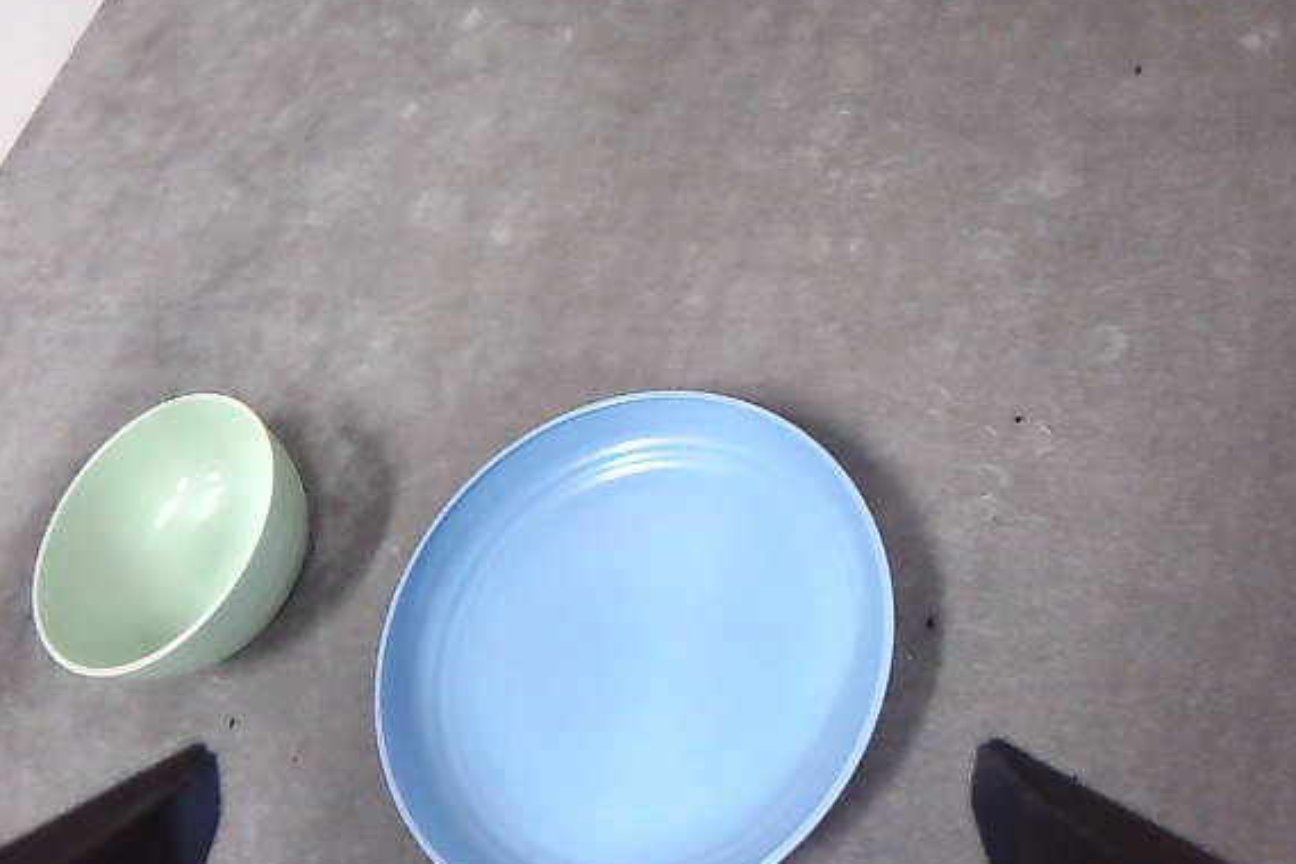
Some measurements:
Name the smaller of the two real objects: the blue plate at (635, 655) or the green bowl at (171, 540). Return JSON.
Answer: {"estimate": "green bowl"}
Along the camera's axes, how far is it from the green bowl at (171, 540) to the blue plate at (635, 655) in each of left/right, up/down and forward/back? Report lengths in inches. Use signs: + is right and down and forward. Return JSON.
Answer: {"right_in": 9.1, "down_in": 1.6, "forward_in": -5.7}
